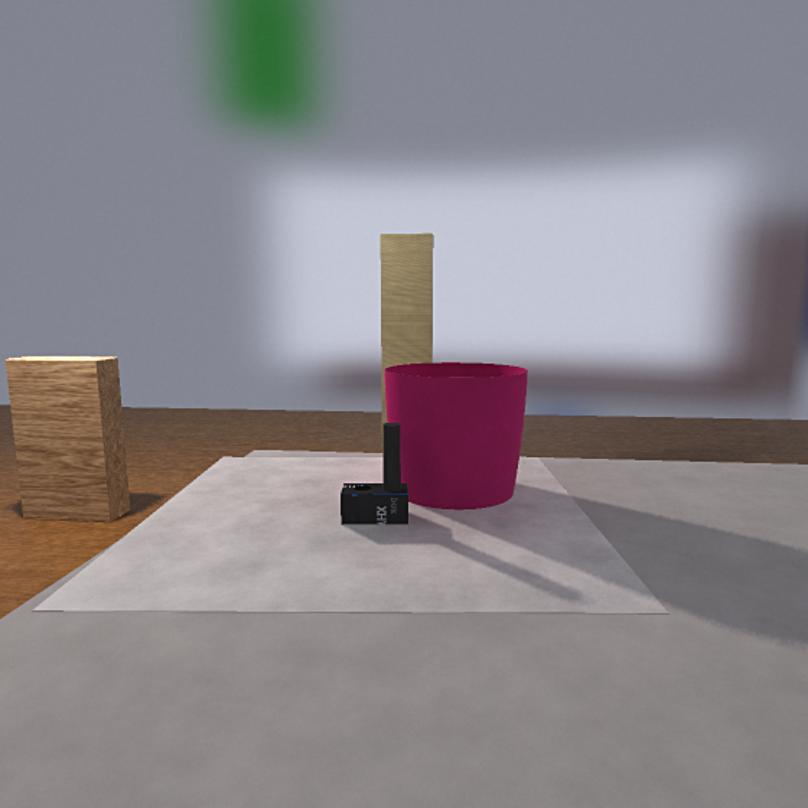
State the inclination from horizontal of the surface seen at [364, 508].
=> 90 degrees
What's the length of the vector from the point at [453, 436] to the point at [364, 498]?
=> 11.6 centimeters
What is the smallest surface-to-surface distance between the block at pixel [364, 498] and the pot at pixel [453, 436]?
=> 2.1 centimeters
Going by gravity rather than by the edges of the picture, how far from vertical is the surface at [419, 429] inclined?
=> 4 degrees
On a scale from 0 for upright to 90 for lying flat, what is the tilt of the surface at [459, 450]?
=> 5 degrees
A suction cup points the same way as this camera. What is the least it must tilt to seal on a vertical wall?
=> 10 degrees
